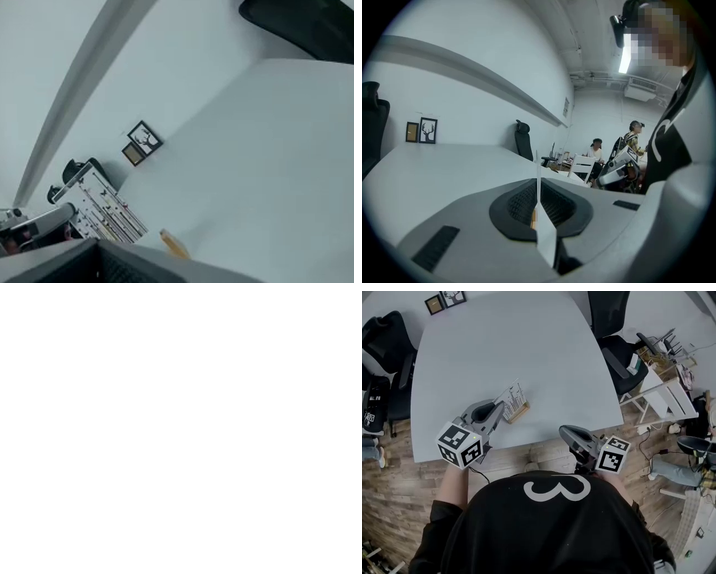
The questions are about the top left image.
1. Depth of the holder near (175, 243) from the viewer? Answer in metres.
0.244 metres
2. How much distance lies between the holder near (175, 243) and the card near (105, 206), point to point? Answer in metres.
0.122 metres
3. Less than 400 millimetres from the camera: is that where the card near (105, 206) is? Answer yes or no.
yes
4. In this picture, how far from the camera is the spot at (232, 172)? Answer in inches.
14.5 inches
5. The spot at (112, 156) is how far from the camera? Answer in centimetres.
120.9 centimetres
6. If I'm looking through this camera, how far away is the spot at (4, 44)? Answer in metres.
0.771 metres
